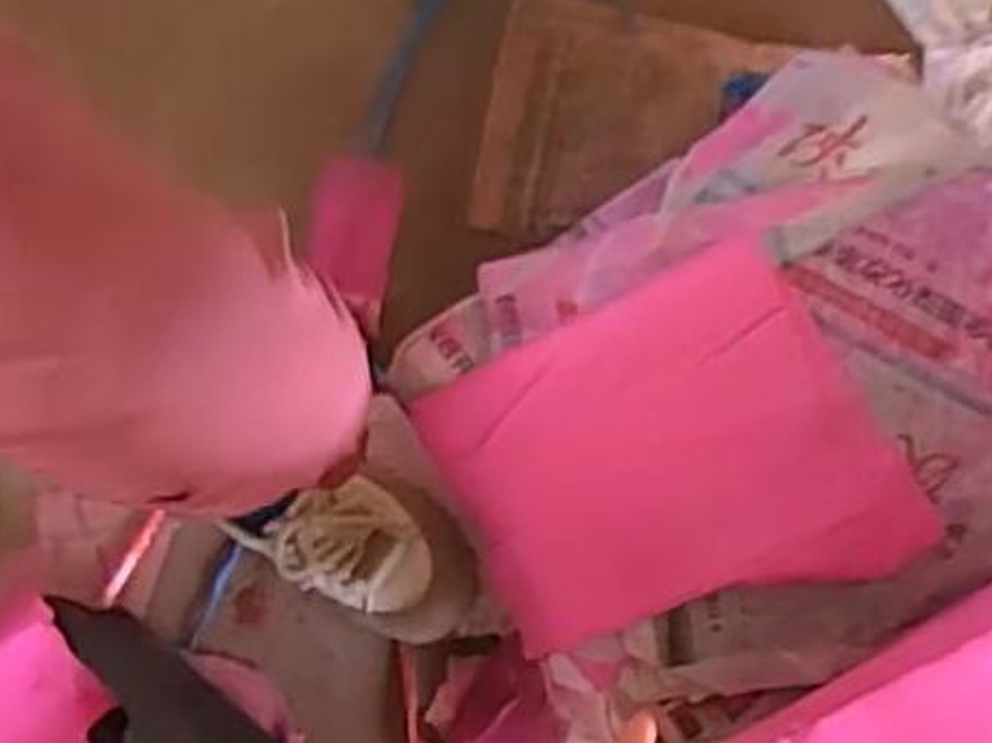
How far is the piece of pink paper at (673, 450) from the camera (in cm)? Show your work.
Edge pixels: (491, 581), (862, 396)
True span ≈ 22.9 cm
Span in pixels = √((862 − 491)² + (581 − 396)²) = 415 px
Focal length ≈ 1240 px
Depth = focal length × true span ÷ span in pixels = 1240 × 22.9 ÷ 415 = 68.4 cm
